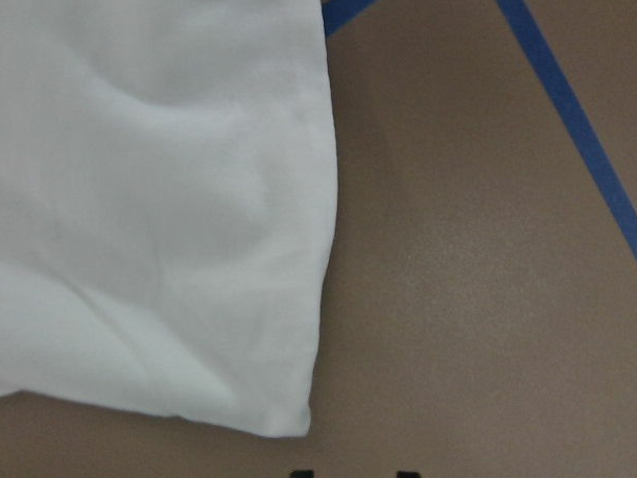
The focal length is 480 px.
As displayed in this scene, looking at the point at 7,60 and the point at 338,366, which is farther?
the point at 338,366

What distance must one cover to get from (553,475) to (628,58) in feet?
0.635

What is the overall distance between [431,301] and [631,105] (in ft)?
0.390

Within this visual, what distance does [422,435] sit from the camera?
0.716 feet

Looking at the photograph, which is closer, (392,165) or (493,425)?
(392,165)

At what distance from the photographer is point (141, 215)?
17.7cm

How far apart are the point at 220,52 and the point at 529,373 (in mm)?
191

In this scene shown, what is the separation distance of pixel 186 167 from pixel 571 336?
185 mm

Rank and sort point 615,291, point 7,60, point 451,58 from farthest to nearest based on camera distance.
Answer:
point 615,291
point 451,58
point 7,60

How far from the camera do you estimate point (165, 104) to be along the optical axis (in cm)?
17.4

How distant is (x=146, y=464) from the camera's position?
0.648ft

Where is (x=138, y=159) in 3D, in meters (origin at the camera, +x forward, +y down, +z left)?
(0.173, -0.029, 0.065)

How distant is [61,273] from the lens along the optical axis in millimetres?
178

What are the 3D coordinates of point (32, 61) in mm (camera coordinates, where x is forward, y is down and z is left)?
(164, -61, 98)

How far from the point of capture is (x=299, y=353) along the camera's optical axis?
0.194m

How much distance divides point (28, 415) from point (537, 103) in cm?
23.8

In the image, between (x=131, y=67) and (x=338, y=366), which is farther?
(x=338, y=366)

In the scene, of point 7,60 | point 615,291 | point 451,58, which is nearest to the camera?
point 7,60

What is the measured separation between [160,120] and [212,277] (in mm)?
61

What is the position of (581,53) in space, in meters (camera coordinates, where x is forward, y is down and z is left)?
(0.198, -0.076, -0.107)

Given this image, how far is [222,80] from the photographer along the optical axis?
176 millimetres

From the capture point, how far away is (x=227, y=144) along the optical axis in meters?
0.178

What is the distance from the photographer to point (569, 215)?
21.1 centimetres
